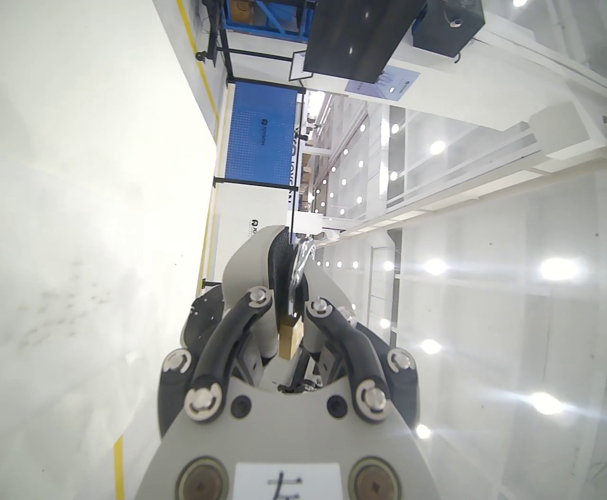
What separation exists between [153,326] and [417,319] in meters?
5.257

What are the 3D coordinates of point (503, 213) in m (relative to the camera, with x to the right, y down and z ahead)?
(3.485, -0.609, 3.602)

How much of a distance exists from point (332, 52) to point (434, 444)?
20.818 feet

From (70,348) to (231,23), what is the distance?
3.277 metres

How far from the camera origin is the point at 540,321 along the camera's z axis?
10.117 feet

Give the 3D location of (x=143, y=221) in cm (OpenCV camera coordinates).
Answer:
(-21.4, -4.1, 31.5)

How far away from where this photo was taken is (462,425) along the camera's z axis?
3.711m

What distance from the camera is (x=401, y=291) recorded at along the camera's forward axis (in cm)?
502.7

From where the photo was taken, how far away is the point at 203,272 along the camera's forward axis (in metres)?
2.950

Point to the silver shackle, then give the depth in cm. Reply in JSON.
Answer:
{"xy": [303, 256], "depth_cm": 11.9}

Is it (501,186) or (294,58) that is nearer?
(294,58)

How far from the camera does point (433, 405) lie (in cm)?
417.1

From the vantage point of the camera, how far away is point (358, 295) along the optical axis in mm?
6155

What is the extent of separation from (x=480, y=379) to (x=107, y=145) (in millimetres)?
5254

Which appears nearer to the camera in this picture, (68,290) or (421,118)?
(68,290)

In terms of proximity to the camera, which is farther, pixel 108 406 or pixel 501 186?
pixel 501 186

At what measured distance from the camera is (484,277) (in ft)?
12.223

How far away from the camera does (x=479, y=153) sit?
11.868ft
